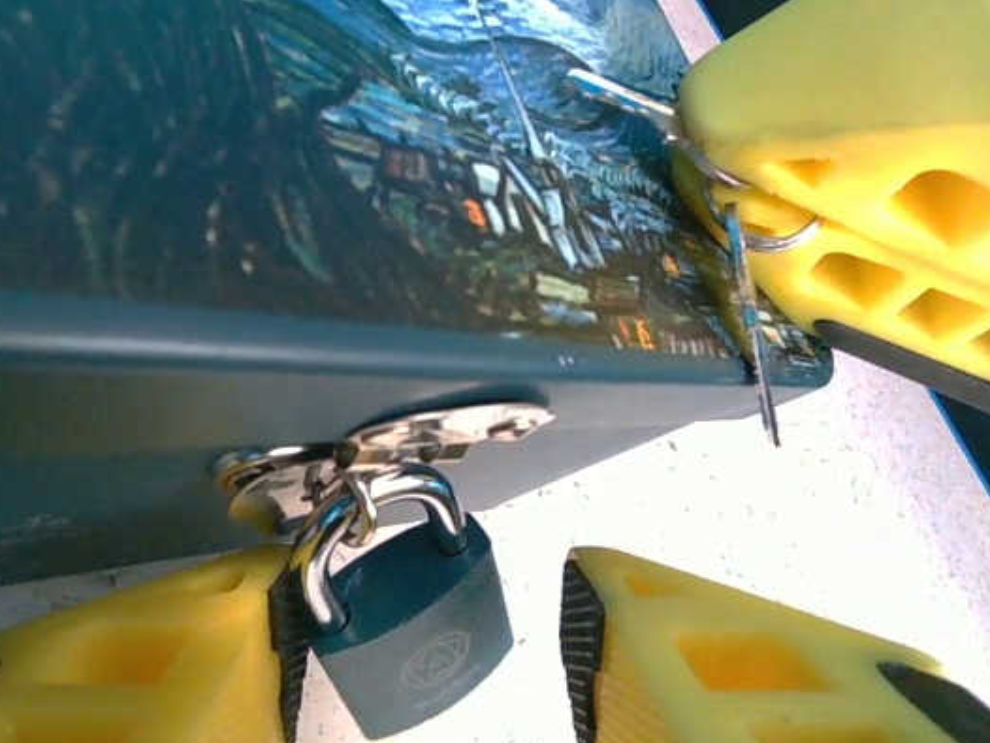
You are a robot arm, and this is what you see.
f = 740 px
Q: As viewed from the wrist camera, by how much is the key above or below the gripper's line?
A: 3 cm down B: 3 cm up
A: B
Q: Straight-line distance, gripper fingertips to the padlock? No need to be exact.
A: 1 cm.
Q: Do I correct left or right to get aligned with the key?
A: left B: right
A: B
